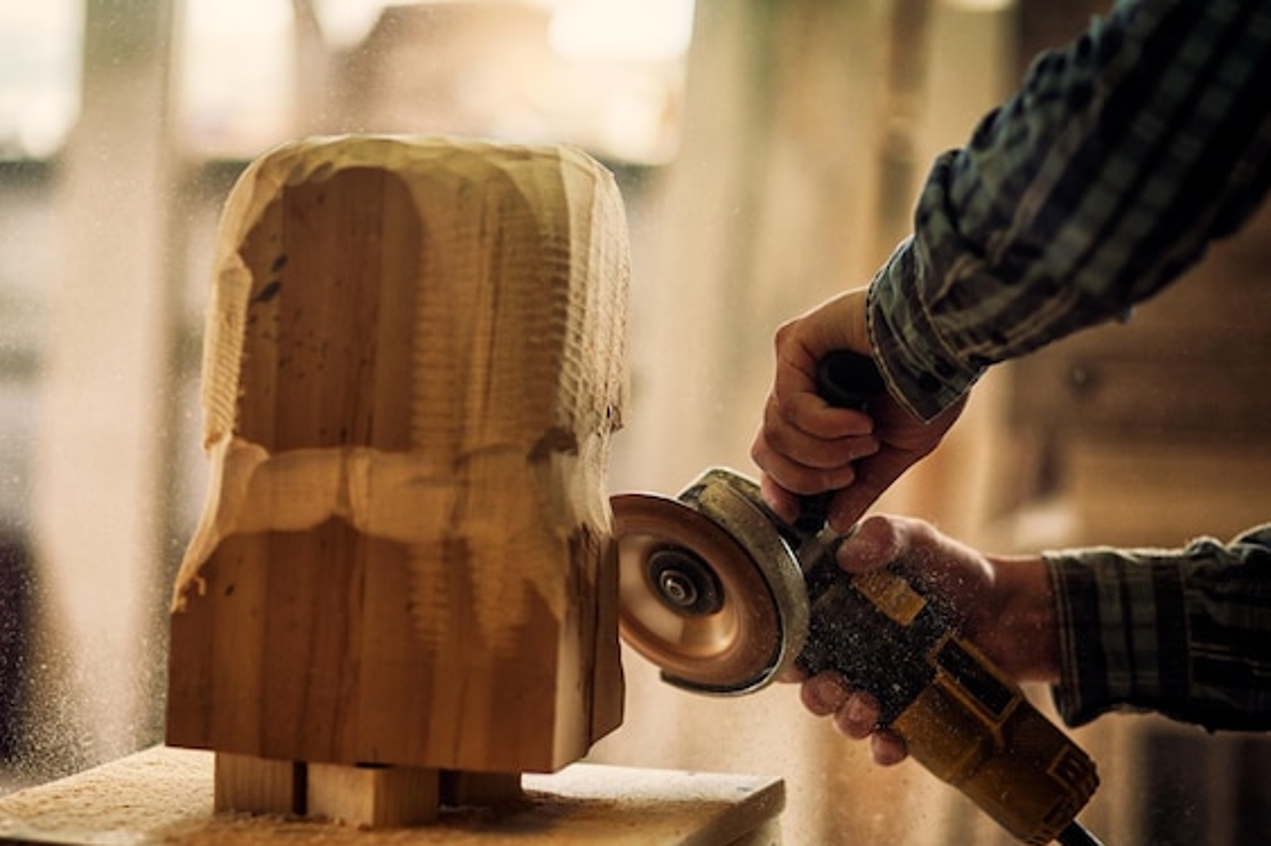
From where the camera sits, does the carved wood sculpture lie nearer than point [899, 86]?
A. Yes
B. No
A

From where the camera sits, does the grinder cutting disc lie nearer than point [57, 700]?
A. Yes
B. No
A

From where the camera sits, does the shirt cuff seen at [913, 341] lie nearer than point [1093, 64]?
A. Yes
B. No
B

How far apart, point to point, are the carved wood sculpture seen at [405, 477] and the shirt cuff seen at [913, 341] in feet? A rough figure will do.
1 ft.

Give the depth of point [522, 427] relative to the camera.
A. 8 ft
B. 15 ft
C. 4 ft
C

